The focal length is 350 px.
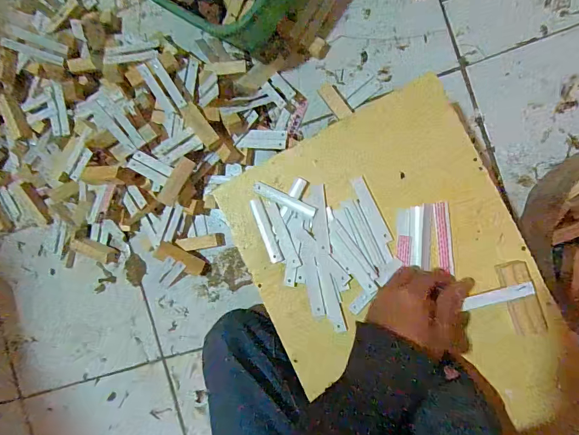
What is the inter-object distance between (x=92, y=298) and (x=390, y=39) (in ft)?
2.191

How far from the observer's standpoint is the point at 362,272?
0.402 metres

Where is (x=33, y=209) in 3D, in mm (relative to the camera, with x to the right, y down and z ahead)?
(-474, -14, 657)

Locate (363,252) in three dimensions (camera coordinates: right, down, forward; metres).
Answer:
(0.087, 0.041, 0.403)

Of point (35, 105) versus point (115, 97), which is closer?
point (115, 97)

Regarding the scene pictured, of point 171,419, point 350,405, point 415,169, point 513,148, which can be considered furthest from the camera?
point 171,419

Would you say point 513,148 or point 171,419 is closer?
point 513,148

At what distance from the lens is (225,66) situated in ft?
1.833

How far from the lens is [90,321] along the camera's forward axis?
25.12 inches

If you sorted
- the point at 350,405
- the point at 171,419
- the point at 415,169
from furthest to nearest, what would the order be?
the point at 171,419 > the point at 415,169 > the point at 350,405

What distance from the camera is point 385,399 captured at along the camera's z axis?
35.1 centimetres

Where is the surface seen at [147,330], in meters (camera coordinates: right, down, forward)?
(-0.247, 0.197, 0.611)

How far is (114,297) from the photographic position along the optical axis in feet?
2.062

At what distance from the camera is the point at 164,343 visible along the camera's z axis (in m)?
0.600

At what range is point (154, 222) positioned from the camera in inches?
22.67

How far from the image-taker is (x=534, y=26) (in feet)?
1.578

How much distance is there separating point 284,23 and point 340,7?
0.090 metres

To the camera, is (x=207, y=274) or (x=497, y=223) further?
(x=207, y=274)

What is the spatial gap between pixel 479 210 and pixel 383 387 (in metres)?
0.217

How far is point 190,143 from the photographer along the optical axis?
1.797 ft

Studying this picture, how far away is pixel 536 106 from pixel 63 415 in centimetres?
92.3

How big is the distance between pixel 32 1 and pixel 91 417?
73.3 cm

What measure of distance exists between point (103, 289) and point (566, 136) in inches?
30.58
